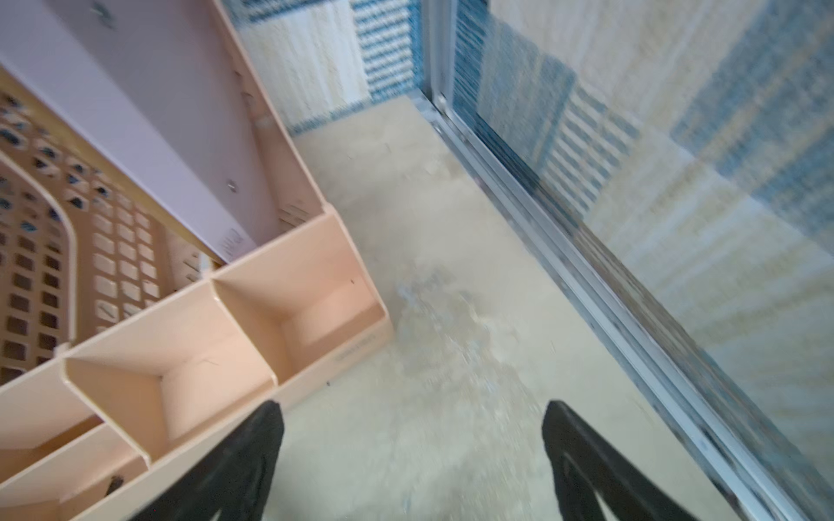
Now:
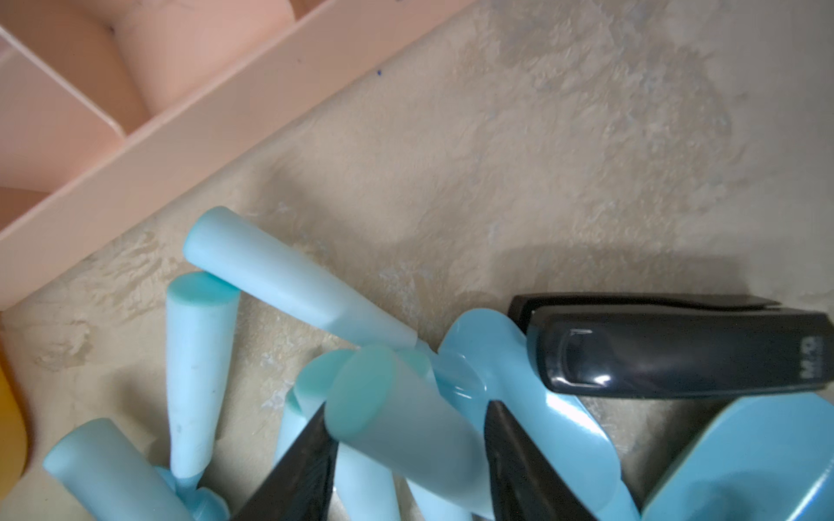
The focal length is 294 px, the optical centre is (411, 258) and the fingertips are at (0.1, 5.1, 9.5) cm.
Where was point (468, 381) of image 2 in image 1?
out of view
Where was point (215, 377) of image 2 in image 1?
out of view
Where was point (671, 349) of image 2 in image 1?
out of view
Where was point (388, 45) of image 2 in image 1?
[334, 372]
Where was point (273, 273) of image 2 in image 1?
out of view
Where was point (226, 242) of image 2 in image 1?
out of view
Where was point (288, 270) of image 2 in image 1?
out of view
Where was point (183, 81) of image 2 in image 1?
[199, 413]
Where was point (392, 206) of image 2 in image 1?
[335, 485]
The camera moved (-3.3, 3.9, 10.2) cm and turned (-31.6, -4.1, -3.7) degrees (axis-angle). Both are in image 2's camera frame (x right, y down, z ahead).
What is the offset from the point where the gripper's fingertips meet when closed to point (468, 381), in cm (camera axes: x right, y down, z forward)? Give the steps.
Match in image 1: out of view, so can't triangulate
Depth ≈ 13.1 cm
Right of the camera ≈ 2.5 cm
Down from the camera ≈ 5.1 cm
From the fingertips = (right, down, depth) - fingertips = (2.5, 5.1, 13.1) - (0.1, 5.1, 9.5) = (2.4, 0.0, 3.6) cm
Is that point where the fingertips would close? no
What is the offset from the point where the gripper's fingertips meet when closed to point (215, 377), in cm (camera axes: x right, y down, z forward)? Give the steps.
Match in image 1: out of view, so can't triangulate
Depth ≈ 13.3 cm
Right of the camera ≈ -8.9 cm
Down from the camera ≈ 5.1 cm
From the fingertips = (right, down, depth) - fingertips = (-8.9, 5.1, 13.3) - (0.1, 5.1, 9.5) = (-9.0, 0.0, 3.8) cm
Is that point where the fingertips would close? no
